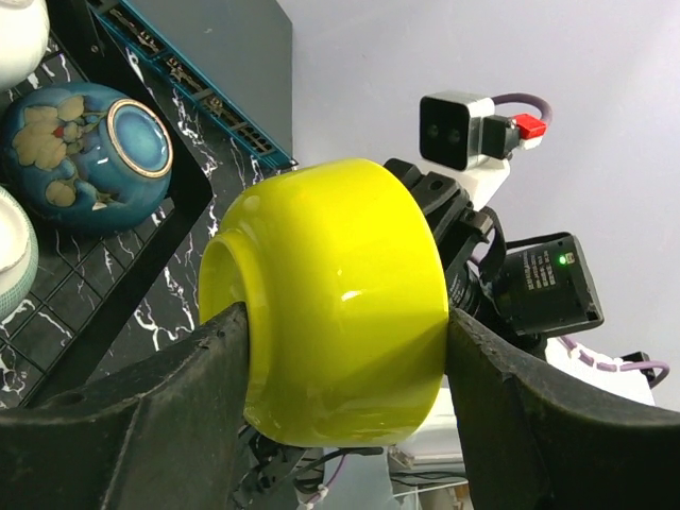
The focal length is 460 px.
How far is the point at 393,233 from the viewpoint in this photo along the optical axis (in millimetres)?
138

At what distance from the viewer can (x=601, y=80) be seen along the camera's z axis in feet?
2.128

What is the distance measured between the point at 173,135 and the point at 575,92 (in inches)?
22.40

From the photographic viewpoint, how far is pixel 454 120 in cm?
26.7

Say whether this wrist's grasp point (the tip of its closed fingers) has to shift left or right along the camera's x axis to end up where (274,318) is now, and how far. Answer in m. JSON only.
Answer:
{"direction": "left", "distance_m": 0.022}

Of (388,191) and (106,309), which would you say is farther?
(106,309)

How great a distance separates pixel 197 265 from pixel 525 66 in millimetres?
553

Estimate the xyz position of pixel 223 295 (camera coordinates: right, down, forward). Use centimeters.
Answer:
(-4.0, 1.4, 16.1)

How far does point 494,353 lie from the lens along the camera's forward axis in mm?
100

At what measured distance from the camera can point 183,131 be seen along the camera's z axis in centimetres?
54.2

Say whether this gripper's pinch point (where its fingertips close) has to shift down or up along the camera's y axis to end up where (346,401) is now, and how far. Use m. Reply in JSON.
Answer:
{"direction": "down", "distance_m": 0.023}

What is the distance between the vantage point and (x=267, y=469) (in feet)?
1.696

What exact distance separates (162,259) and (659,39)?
0.700 metres

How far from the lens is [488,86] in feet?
2.311

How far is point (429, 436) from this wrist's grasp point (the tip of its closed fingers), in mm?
417

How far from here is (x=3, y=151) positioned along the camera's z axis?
315 mm

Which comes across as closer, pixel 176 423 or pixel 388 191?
pixel 176 423

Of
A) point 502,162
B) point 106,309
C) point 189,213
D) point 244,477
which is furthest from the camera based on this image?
point 244,477

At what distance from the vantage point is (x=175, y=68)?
51.6cm

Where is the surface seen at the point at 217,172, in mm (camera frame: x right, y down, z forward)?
(-153, -103, 581)

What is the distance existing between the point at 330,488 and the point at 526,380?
63.7 cm

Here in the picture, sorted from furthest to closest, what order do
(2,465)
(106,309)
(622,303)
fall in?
(622,303) > (106,309) > (2,465)

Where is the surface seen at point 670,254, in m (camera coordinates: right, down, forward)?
(0.491, -0.001, 0.658)

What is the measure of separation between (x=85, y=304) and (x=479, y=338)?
14.20 inches

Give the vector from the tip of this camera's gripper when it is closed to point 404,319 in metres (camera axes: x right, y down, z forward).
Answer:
(0.016, -0.001, -0.017)

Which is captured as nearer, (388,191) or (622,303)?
(388,191)

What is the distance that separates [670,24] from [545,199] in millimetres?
279
